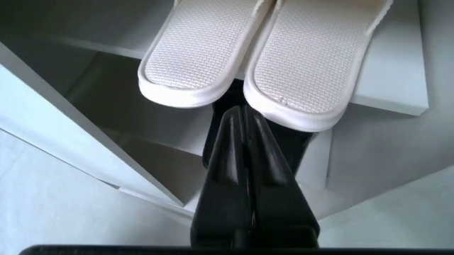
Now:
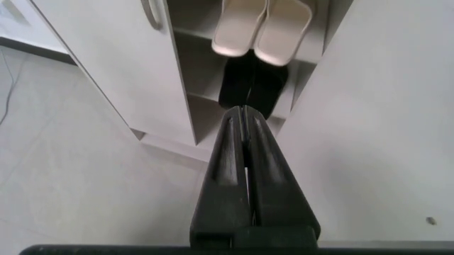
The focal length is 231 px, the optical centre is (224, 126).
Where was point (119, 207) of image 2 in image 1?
out of view
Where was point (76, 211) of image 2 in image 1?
out of view
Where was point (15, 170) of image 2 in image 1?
out of view
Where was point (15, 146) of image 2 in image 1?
out of view
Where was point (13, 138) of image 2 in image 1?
out of view
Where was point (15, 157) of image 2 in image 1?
out of view
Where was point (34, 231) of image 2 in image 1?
out of view
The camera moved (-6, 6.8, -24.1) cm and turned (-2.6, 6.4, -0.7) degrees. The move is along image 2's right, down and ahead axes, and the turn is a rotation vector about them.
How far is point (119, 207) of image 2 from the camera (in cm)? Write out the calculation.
Match in image 1: out of view, so can't triangulate
Depth ≈ 85.3 cm
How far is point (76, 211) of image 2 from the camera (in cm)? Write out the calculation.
Match in image 1: out of view, so can't triangulate
Depth ≈ 85.2 cm
